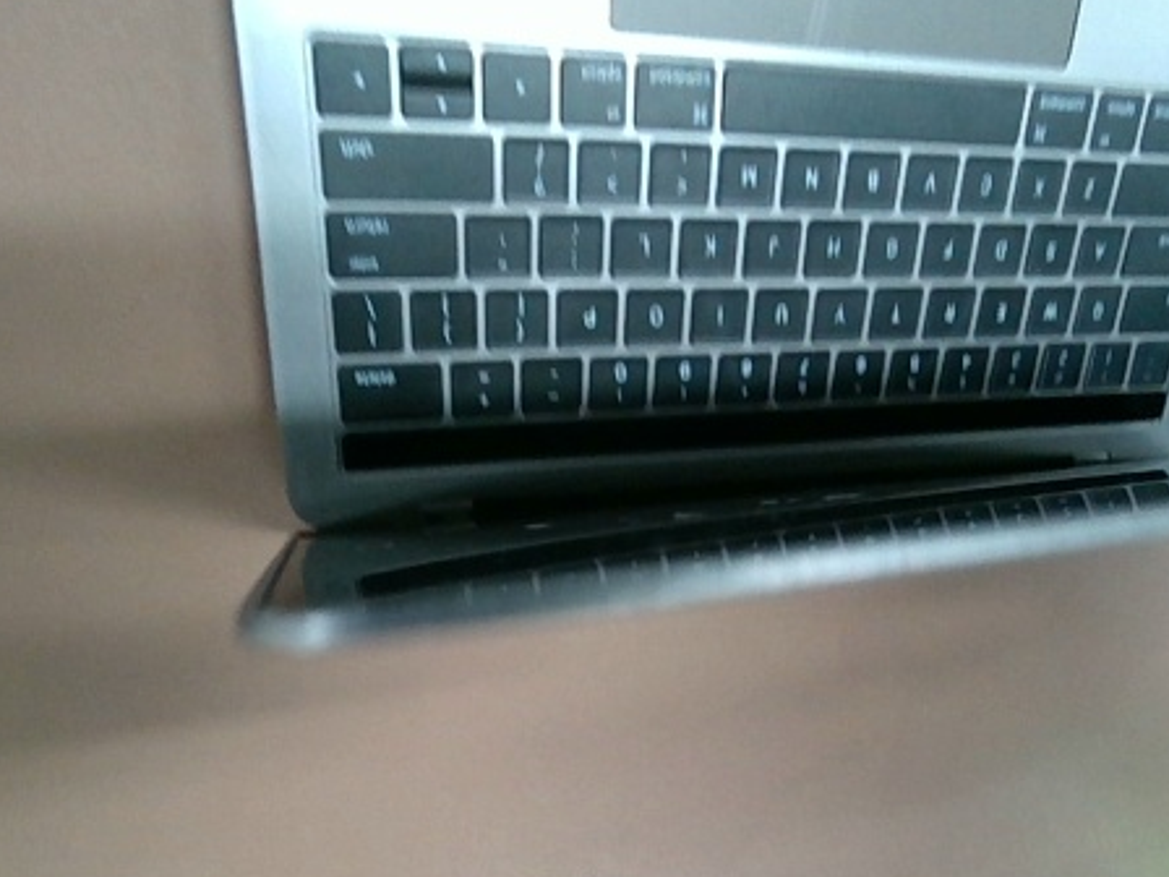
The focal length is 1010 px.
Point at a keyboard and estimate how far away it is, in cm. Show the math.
Pixel: (596, 251)
Endpoints: (776, 63), (776, 442)
Size in the image = 442 - 63 = 379 px
Real size ≈ 10.3 cm
Depth = focal length * real size / size in the image = 1010 * 10.3 / 379 = 27.4 cm
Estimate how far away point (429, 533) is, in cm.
27.7
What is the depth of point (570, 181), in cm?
25.4
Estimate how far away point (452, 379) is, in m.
0.266
